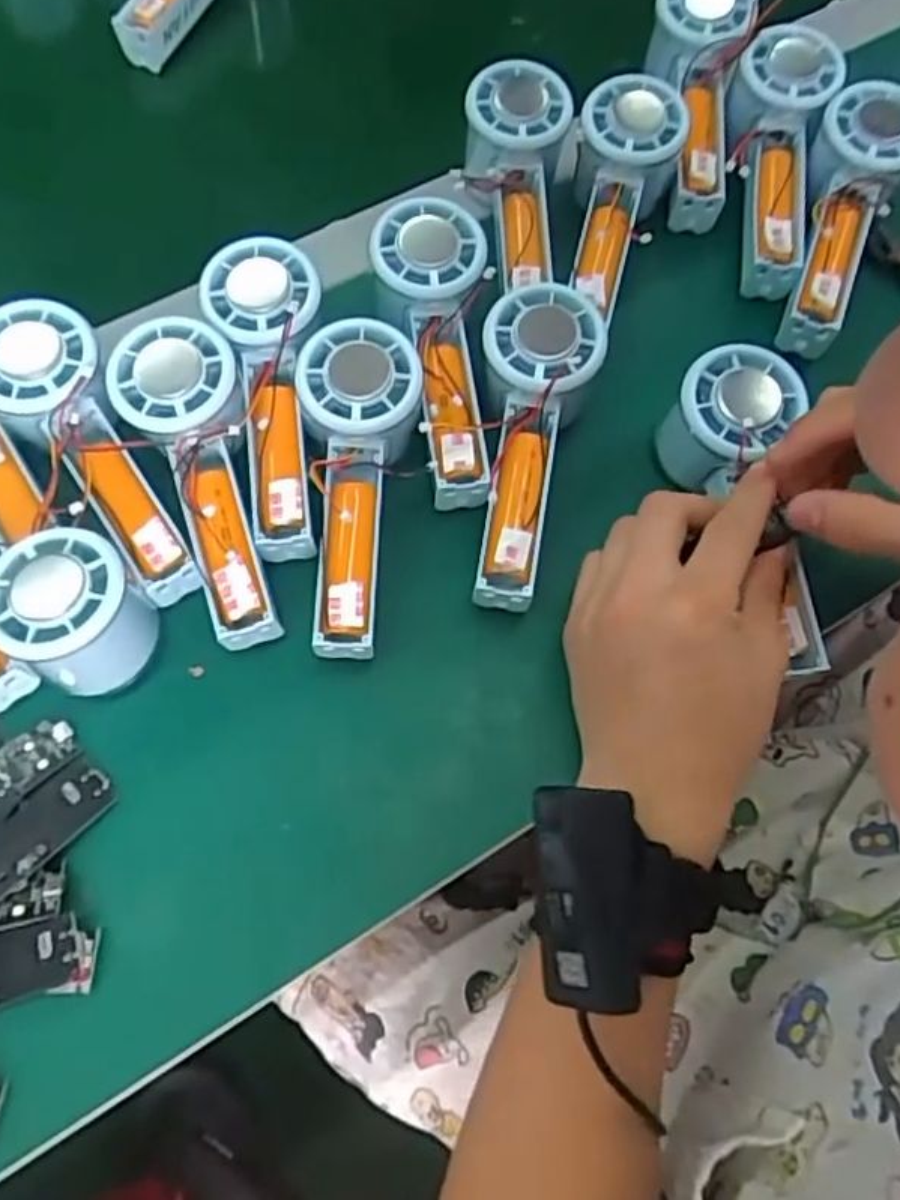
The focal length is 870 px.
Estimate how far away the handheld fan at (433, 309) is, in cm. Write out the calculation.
Endpoints: (433, 197), (437, 510)
Physical size: about 15.6 cm
Size in pixels = sqrt((437 - 433)^2 + (510 - 197)^2) = 313 px
Distance from the camera = focal length * physical size / size in pixels = 870 * 15.6 / 313 = 43.4 cm
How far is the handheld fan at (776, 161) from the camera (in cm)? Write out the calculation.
Endpoints: (804, 24), (742, 297)
Physical size: about 15.8 cm
Size in pixels = sqrt((804 - 742)^2 + (297 - 24)^2) = 280 px
Distance from the camera = focal length * physical size / size in pixels = 870 * 15.8 / 280 = 49.1 cm
